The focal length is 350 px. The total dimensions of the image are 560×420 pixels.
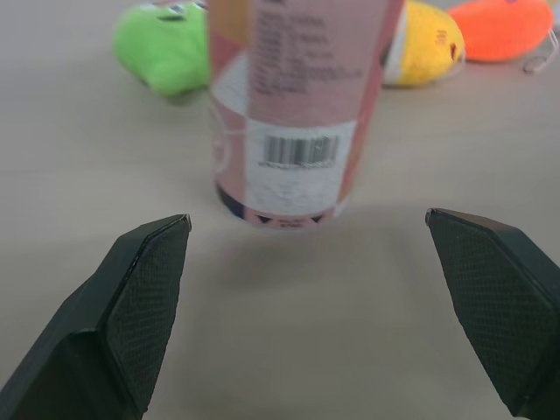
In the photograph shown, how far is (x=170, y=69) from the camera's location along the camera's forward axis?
198mm

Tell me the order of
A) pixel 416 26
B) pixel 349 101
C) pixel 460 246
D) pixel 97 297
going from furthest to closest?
pixel 416 26 → pixel 349 101 → pixel 460 246 → pixel 97 297

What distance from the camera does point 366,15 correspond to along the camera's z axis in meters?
0.094

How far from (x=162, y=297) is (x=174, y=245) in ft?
0.048

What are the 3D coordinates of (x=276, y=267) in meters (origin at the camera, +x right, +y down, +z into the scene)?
(-0.002, 0.022, 0.126)

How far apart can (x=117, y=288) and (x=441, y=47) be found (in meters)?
0.255

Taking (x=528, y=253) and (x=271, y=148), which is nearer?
(x=528, y=253)

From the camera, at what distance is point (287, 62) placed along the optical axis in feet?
0.326

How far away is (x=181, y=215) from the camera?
3.74 inches

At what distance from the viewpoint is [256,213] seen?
0.463 feet

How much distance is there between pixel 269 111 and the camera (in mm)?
111

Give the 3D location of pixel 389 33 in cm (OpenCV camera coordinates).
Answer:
(3.3, -5.3, 10.4)

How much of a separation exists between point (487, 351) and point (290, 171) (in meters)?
0.080

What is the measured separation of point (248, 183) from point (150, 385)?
0.262 feet

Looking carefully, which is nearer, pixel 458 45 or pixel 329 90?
pixel 329 90

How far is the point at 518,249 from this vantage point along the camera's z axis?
0.068m

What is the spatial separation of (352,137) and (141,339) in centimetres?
9.4

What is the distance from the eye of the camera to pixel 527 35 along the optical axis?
0.274 m

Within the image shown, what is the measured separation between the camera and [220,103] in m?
0.120

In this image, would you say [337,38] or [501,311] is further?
[337,38]

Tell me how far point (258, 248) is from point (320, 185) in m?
0.034

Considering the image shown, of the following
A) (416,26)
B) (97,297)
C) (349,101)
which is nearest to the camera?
(97,297)

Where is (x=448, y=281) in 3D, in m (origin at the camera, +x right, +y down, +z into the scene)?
(0.045, 0.020, 0.093)
